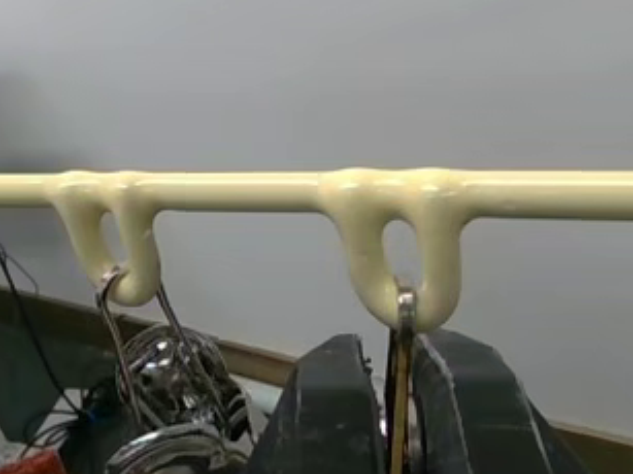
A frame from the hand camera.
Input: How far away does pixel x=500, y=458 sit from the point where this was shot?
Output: Around 7.1 cm
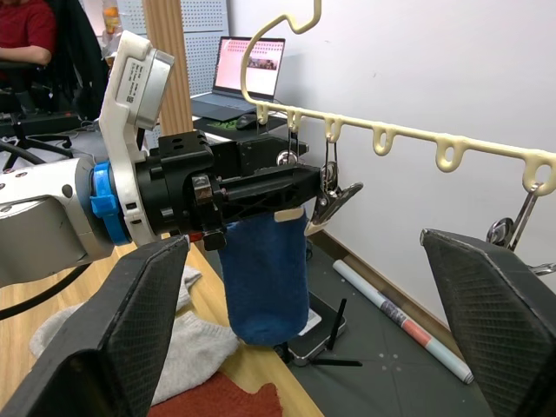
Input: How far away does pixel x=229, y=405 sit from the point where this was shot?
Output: Around 28.8 cm
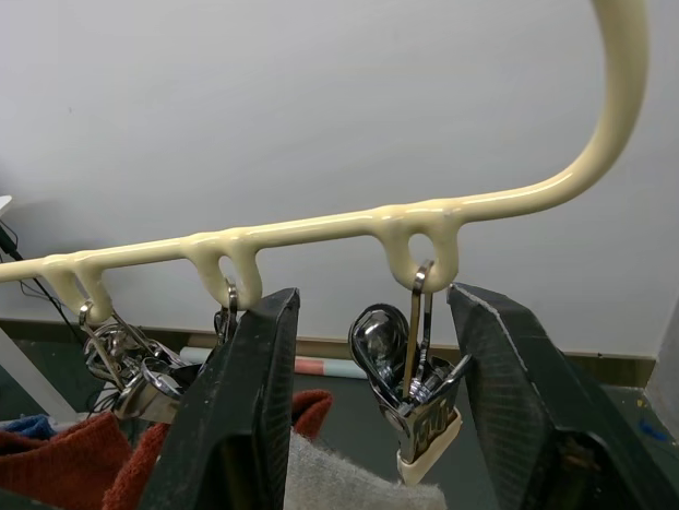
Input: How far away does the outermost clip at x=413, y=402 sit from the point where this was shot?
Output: Around 10.0 cm
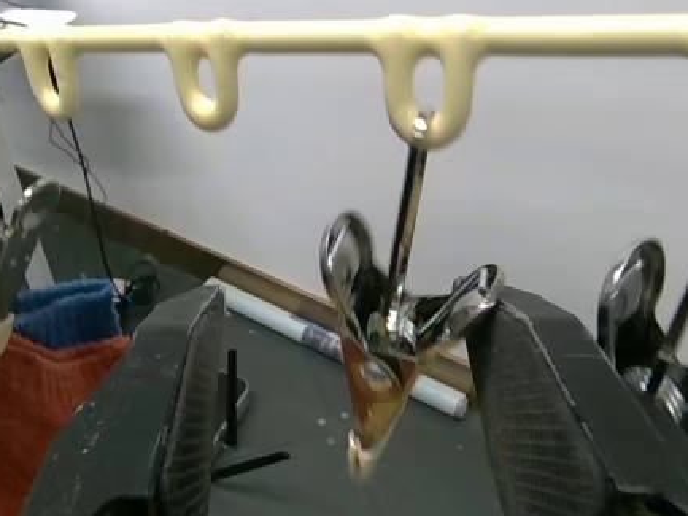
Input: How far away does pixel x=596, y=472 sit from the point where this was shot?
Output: Around 6.4 cm
